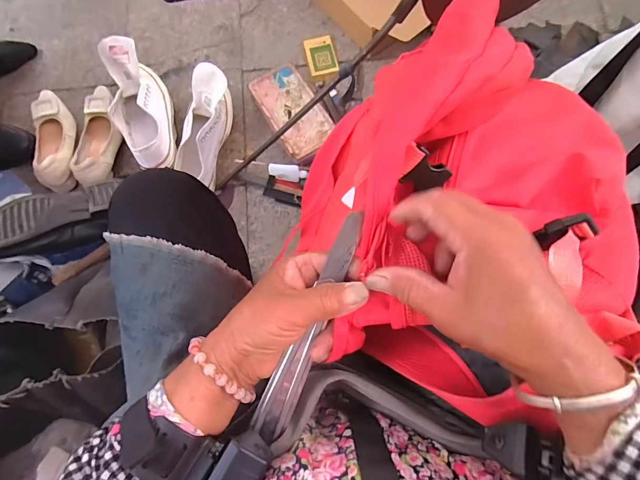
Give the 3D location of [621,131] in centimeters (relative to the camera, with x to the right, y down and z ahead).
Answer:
(43.6, -15.6, 51.5)

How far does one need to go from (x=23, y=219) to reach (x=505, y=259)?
74.5 cm

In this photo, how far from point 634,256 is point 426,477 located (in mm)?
252

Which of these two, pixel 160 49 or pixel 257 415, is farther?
pixel 160 49

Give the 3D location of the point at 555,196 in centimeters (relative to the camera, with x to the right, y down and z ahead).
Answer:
(18.2, -3.4, 27.7)

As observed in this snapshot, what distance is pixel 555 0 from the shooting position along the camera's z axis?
82.7 centimetres

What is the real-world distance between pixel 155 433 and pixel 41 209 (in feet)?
1.938

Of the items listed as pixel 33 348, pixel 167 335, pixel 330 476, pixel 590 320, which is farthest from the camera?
pixel 33 348

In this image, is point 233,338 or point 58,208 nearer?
point 233,338

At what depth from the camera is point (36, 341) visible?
0.526 meters

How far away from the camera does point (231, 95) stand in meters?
0.824

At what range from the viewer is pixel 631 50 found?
500mm

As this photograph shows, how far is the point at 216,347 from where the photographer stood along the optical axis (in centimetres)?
24.5

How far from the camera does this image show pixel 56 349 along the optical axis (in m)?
0.550

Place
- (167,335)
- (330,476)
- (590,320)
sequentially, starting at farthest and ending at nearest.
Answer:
(167,335) > (590,320) > (330,476)

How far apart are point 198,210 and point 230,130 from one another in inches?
18.76

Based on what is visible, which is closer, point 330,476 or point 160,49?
point 330,476

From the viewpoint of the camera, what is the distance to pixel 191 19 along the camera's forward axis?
0.879m

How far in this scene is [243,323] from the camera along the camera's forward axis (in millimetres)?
241

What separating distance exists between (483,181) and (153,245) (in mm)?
295

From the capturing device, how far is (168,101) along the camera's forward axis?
769 mm

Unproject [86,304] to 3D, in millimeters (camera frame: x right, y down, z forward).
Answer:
(-357, 99, 545)

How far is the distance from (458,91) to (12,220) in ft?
2.389
